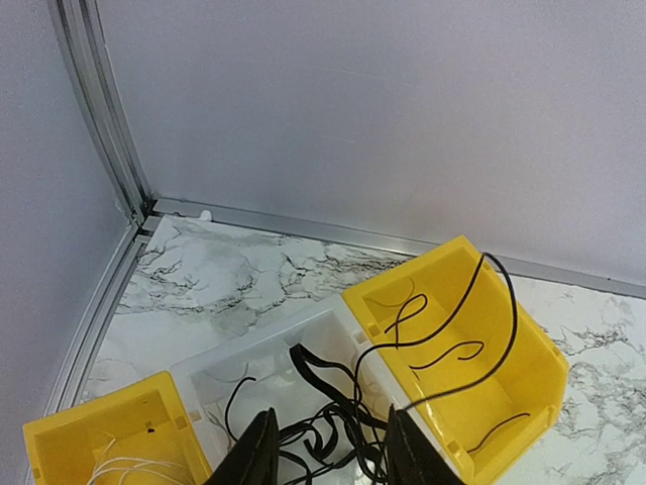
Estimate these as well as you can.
To centre the yellow bin at (x=528, y=386) by extending the frame, which side should I extend, right or left?
A) left
B) right
Answer:
B
Which side edge of the image is the yellow bin at (x=528, y=386) not close to, right or left?
A) right
B) left
Answer:
B
